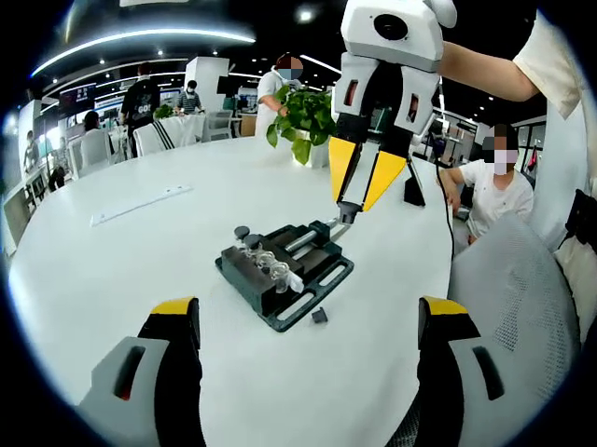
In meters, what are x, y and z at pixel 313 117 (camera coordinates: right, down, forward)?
(0.028, -0.321, 0.589)

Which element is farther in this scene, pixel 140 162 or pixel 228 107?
pixel 228 107

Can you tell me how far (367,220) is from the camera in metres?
0.416

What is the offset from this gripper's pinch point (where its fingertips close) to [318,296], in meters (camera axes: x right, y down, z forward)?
(0.013, 0.039, 0.109)

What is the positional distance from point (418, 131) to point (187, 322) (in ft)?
0.600

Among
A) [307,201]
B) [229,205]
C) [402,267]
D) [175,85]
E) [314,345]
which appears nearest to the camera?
[314,345]

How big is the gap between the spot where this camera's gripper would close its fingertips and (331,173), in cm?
9.7

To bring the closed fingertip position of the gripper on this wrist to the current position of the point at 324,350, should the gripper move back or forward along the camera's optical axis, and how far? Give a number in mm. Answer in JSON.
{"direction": "forward", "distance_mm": 51}

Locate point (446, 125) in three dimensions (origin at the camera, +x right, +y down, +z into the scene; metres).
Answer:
(4.088, -2.630, 4.188)

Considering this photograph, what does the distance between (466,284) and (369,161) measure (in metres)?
0.775

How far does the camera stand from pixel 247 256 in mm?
215

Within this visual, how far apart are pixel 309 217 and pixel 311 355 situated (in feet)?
0.899

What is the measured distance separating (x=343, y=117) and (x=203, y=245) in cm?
26.9

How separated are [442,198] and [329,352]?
2.399 ft

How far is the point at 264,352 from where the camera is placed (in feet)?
0.517

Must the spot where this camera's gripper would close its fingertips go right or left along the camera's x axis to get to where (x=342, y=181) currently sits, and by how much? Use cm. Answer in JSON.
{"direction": "right", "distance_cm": 2.4}

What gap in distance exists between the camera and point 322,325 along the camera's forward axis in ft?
0.637

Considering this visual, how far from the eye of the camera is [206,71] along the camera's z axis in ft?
11.456

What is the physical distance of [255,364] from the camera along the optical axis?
0.144m

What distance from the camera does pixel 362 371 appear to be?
146 millimetres

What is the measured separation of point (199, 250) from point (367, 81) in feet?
0.999

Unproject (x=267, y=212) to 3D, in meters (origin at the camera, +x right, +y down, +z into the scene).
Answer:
(-0.077, -0.006, 0.393)

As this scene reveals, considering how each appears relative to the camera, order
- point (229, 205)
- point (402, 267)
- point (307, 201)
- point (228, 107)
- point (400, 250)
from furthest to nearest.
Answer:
point (228, 107) > point (307, 201) > point (229, 205) > point (400, 250) > point (402, 267)

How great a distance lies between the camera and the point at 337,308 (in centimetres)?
21.6

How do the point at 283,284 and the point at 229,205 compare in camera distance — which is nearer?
the point at 283,284

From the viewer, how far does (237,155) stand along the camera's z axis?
781mm

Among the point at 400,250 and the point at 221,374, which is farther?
the point at 400,250
